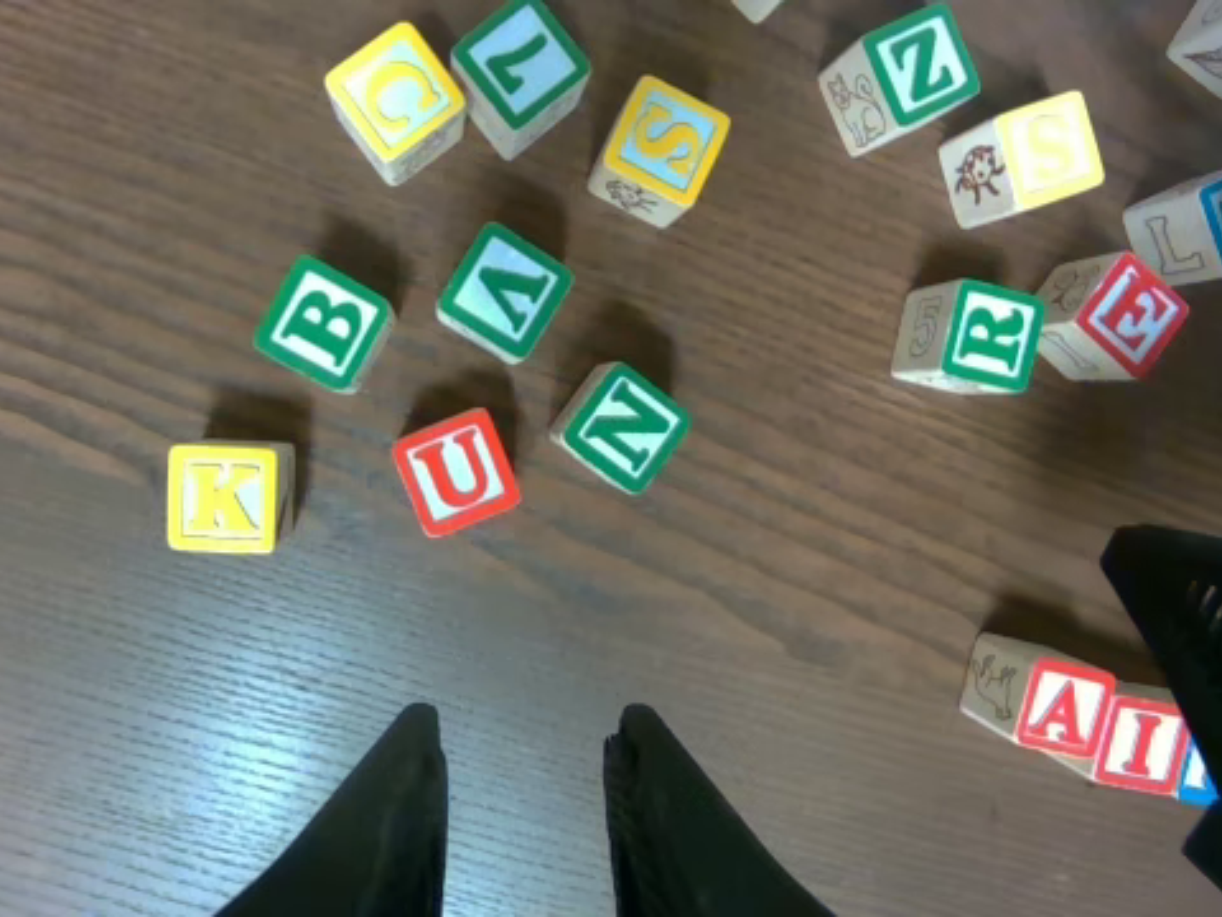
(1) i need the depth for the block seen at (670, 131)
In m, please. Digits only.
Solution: 0.239
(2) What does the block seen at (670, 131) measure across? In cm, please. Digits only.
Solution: 3.0
